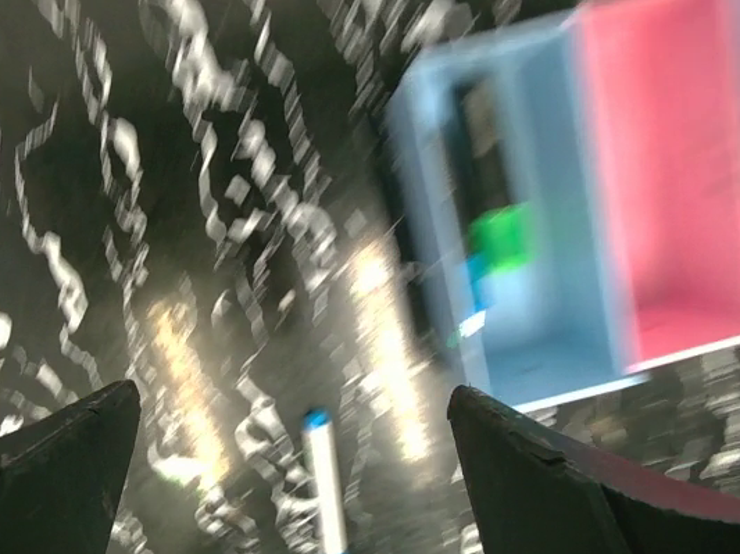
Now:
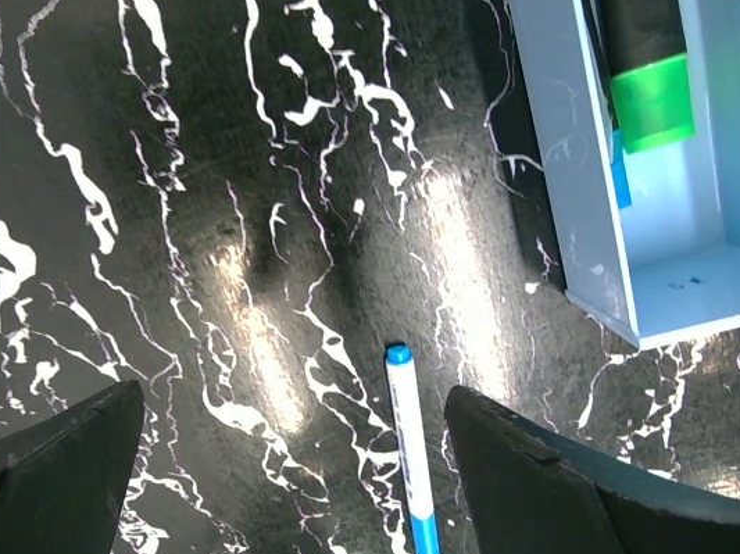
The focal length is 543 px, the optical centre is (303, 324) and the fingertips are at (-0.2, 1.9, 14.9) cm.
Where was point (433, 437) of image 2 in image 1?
[341, 488]
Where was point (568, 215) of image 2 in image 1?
[448, 313]
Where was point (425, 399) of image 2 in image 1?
[336, 456]
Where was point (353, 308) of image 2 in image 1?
[281, 379]
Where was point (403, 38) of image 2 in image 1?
[329, 170]
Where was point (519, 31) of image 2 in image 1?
[411, 178]
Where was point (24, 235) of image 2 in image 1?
[2, 305]
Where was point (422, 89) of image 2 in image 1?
[343, 208]
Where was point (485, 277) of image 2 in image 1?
[388, 357]
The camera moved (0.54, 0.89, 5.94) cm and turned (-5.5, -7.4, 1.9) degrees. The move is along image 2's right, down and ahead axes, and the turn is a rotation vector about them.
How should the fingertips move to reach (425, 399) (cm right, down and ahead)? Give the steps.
Match in image 1: (336, 456)
Lens distortion: small, but there's too little parallax to triangulate reliably
Estimated depth ≈ 27.5 cm
Right of the camera = (x - centre x) · depth / focal length = (425 - 303) · 27.5 / 543 = 6.2 cm
Down from the camera = (y - centre y) · depth / focal length = (399 - 324) · 27.5 / 543 = 3.8 cm
Offset = (right, down, depth) - fingertips = (6.2, 3.8, 27.5) - (-0.2, 1.9, 14.9) = (6.4, 1.9, 12.6) cm
Between the fingers? no
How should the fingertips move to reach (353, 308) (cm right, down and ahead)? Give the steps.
Match in image 1: (281, 379)
Lens distortion: small
With the camera's turn undone = (281, 379) rotated by (5.5, 7.4, -1.9) degrees = (352, 326)
Shift in y = 326 - 308 = 18 px
Pixels from centre = 326 - 324 = 2 px
Depth = (focal length · move down - pixels from centre · move ahead) / shift = (543 · 0.89 - 2 · 5.94) / 18 = (483.27 - 11.88) / 18 = 471.39 / 18 = 26.2 cm
Right of the camera = (x - centre x) · depth / focal length = (353 - 303) · 26.2 / 543 = 2.4 cm
Down from the camera = (y - centre y) · depth / focal length = (308 - 324) · 26.2 / 543 = -0.8 cm
Offset = (right, down, depth) - fingertips = (2.4, -0.8, 26.2) - (-0.2, 1.9, 14.9) = (2.6, -2.7, 11.3) cm
Between the fingers? no
